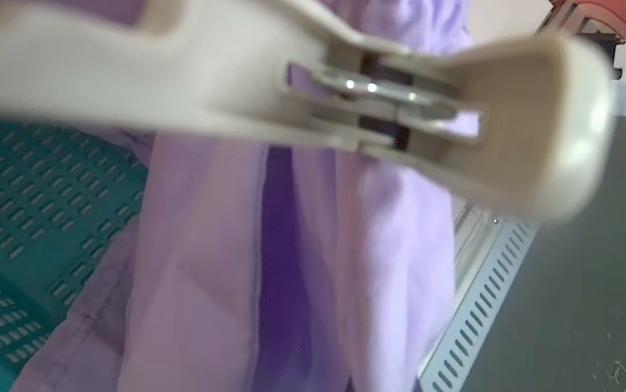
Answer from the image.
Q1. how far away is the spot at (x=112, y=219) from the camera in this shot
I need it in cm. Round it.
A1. 39 centimetres

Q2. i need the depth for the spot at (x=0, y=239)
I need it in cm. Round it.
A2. 36 centimetres

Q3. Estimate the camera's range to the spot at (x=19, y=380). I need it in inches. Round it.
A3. 10 inches

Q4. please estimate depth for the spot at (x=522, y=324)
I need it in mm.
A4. 502 millimetres

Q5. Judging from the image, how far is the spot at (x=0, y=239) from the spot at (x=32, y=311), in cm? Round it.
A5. 5 centimetres

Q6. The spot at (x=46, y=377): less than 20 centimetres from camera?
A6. no

